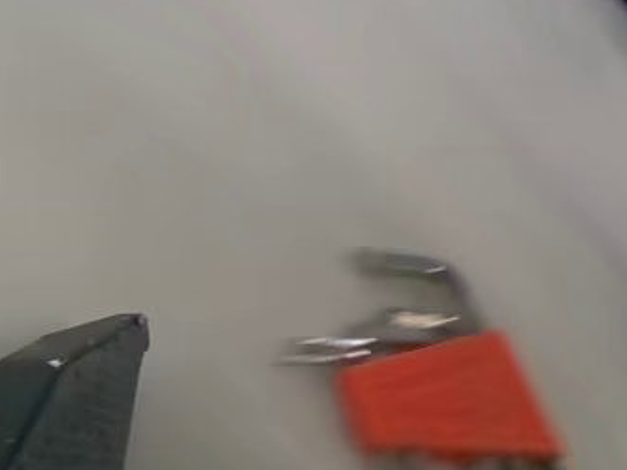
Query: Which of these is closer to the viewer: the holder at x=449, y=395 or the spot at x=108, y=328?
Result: spot at x=108, y=328
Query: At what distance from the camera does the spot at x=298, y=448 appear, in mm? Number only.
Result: 129
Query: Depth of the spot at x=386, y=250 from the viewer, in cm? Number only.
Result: 18
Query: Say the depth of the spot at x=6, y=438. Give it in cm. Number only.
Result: 6
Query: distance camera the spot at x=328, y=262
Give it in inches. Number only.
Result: 7
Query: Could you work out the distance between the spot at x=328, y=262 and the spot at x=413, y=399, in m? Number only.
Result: 0.04
